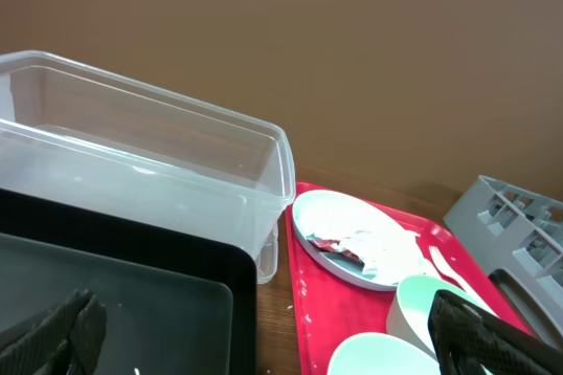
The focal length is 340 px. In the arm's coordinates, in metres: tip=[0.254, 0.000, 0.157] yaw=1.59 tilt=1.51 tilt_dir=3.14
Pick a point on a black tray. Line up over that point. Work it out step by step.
Black tray: at (37, 281)
Where the gripper would land: below the picture
Gap right in the picture ≈ -0.130 m
Gap up in the picture ≈ 0.123 m
Picture right, in the arm's axes = (cos(yaw), sin(yaw)) = (cos(1.59), sin(1.59)) = (-0.019, 1.000)
Picture up, in the arm's axes = (-sin(yaw), cos(yaw)) = (-1.000, -0.019)
Move = gap right * picture right + gap up * picture up = -0.130 * (-0.019, 1.000) + 0.123 * (-1.000, -0.019) = (-0.121, -0.132) m
Target = tip + move = (0.254, 0.000) + (-0.121, -0.132) = (0.133, -0.132) m
Distance to move = sqrt((-0.121)^2 + (-0.132)^2) = 0.179 m
Lined up to begin with (within 0.02 m)? 0.179 >= 0.02, so no
